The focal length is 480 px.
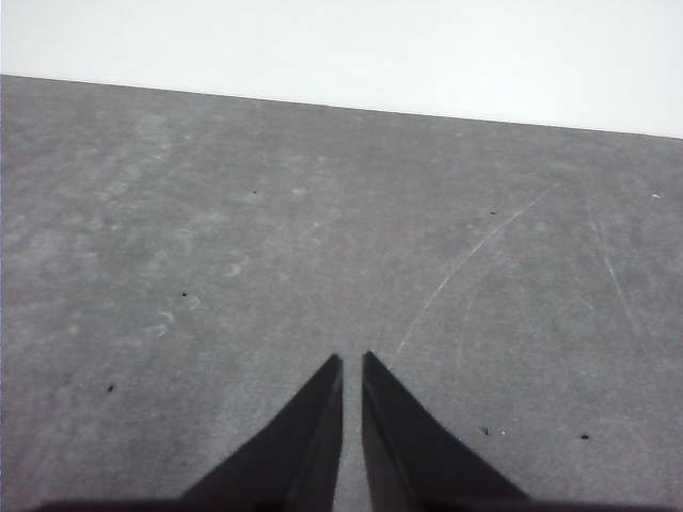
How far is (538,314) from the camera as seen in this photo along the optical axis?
0.34 metres

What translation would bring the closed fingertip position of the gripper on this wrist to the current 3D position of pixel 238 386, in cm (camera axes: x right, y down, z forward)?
(-6.1, 4.2, 13.6)

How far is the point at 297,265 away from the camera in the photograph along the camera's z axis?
35.8 cm

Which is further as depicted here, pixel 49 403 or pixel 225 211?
pixel 225 211

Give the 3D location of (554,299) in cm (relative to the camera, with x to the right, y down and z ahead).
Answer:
(14.8, 3.3, 35.1)

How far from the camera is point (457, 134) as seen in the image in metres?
0.63

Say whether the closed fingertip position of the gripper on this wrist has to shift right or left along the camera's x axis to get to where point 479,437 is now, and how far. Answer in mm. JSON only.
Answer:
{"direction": "right", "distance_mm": 65}

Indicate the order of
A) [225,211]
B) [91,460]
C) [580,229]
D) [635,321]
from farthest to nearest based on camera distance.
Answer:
[580,229] > [225,211] > [635,321] > [91,460]

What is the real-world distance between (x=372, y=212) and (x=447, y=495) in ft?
1.23

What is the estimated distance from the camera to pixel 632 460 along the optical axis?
0.797ft

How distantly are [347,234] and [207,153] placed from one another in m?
0.21

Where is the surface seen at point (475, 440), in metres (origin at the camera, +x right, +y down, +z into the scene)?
(0.064, 0.094, 0.245)

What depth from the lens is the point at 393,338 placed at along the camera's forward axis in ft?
0.99

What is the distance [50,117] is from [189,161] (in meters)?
0.20

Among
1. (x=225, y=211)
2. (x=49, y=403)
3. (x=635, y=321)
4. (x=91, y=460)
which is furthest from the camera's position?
(x=225, y=211)

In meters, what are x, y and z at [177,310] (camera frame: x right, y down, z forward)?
(-0.109, 0.036, 0.305)

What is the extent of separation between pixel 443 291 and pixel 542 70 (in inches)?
17.18

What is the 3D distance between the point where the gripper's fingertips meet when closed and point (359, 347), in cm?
17.1

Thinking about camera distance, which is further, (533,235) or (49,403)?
(533,235)

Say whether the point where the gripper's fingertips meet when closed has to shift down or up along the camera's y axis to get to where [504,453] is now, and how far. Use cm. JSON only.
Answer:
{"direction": "down", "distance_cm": 6.9}

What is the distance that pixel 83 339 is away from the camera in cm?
27.7

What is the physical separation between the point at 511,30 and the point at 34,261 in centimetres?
58.1

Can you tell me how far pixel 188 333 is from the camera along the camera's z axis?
0.29 meters

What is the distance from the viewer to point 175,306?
1.013 feet

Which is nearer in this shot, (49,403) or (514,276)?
(49,403)

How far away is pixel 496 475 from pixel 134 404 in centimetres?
22.0

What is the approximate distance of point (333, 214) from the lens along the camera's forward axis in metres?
0.43
